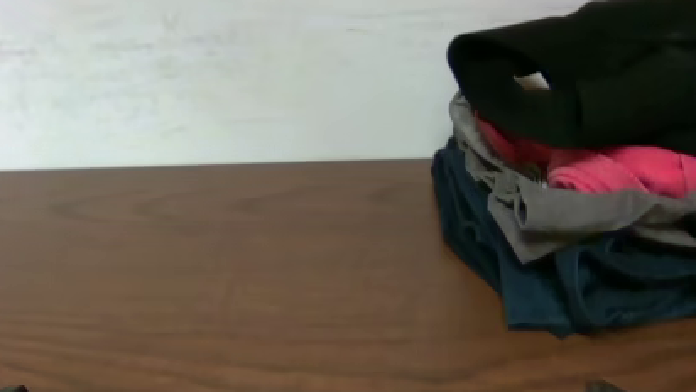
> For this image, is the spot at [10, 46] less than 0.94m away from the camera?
yes
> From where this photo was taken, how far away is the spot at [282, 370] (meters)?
It's about 0.339m away.
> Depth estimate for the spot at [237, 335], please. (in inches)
The spot at [237, 335] sits about 14.6in away.
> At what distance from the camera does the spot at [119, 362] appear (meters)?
About 0.348m from the camera.
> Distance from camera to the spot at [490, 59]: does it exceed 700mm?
no
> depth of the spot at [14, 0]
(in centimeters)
56.3cm or so.
